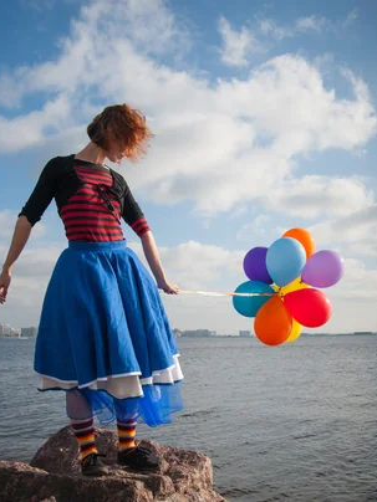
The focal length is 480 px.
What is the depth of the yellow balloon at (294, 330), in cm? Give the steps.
Edge pixels: (295, 320), (287, 343)
Physical size ≈ 31.8 cm
Size in the image = √((295 − 287)² + (343 − 320)²) = 24 px
Distance = focal length × physical size / size in the image = 480 × 31.8 / 24 = 636.0 cm
